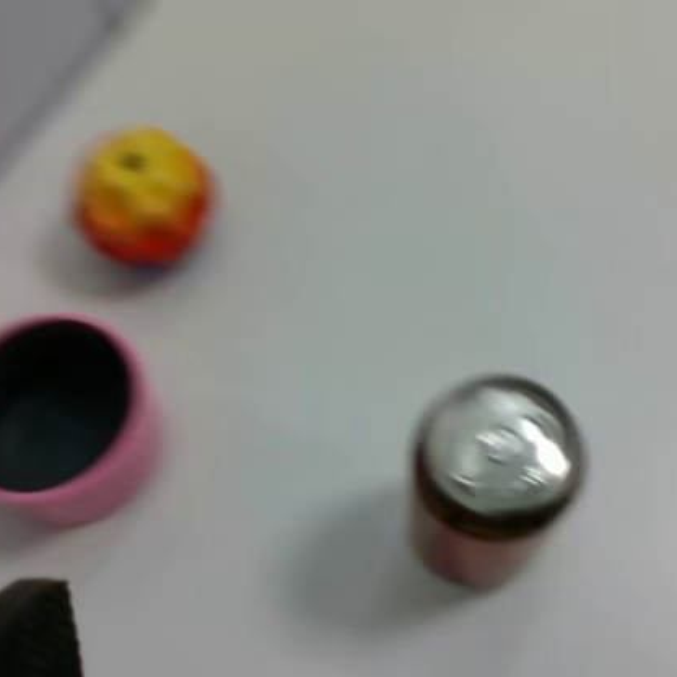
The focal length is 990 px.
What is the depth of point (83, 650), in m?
0.43
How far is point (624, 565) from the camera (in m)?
0.44
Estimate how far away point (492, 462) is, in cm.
34.8
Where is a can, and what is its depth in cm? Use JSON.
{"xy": [498, 451], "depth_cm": 34.9}
